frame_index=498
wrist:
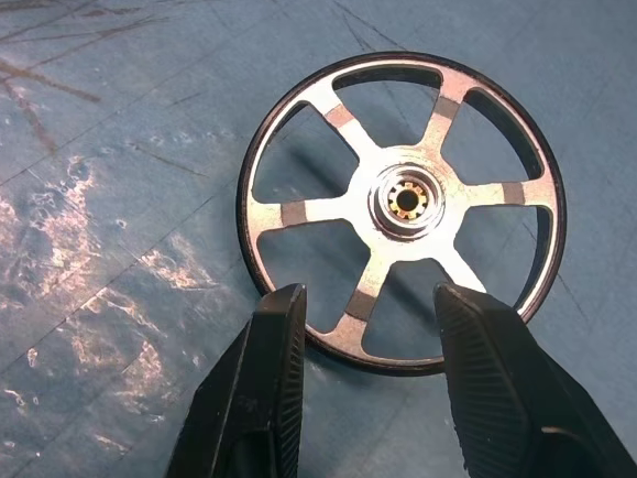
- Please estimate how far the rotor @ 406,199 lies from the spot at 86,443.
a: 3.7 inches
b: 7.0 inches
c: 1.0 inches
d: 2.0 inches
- a: 3.7 inches
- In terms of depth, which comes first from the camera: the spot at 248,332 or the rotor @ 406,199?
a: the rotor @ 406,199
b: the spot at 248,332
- b: the spot at 248,332
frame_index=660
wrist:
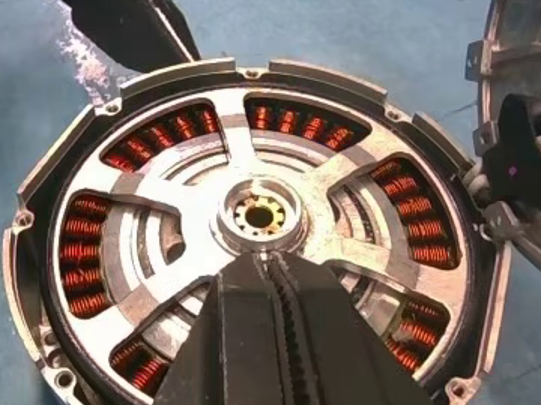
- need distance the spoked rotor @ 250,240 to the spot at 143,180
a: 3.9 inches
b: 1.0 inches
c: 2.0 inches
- b: 1.0 inches
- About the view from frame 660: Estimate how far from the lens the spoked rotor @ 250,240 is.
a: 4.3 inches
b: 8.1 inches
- a: 4.3 inches
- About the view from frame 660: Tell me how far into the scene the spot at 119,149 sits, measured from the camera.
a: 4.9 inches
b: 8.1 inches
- a: 4.9 inches
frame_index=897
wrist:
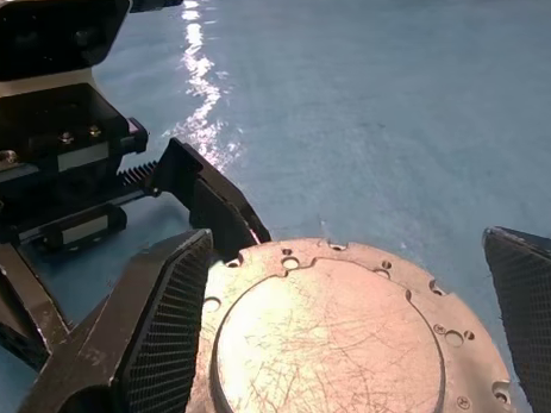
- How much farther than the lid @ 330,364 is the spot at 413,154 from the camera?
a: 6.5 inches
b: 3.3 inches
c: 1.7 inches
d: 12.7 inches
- a: 6.5 inches
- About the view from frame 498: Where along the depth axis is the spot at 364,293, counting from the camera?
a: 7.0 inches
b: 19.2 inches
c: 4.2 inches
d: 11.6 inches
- c: 4.2 inches
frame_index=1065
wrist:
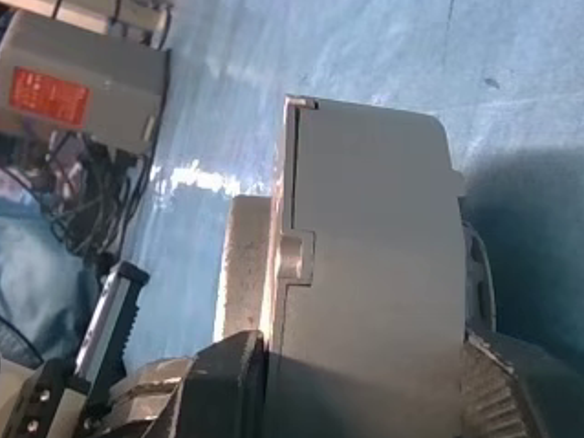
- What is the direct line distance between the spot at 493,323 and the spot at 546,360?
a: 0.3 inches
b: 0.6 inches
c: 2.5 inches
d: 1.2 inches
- d: 1.2 inches
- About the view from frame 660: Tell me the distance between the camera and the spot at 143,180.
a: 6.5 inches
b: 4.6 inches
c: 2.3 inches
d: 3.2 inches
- b: 4.6 inches
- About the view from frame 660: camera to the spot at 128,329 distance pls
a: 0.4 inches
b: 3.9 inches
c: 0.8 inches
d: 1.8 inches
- b: 3.9 inches
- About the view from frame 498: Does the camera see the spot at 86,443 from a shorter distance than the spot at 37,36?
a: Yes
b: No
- a: Yes
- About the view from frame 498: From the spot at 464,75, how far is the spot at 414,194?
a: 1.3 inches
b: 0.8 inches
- a: 1.3 inches
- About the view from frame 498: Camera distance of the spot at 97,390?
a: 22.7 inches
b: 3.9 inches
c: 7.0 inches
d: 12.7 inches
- b: 3.9 inches
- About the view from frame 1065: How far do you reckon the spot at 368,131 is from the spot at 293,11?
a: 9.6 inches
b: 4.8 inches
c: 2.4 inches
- a: 9.6 inches
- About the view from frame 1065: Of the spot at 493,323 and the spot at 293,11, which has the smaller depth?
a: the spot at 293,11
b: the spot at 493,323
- b: the spot at 493,323
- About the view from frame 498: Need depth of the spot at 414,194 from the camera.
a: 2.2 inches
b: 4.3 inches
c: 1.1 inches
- b: 4.3 inches
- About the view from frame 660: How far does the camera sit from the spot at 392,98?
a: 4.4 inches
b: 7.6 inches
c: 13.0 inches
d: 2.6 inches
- b: 7.6 inches
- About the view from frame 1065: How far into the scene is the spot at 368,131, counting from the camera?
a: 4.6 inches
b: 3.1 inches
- a: 4.6 inches
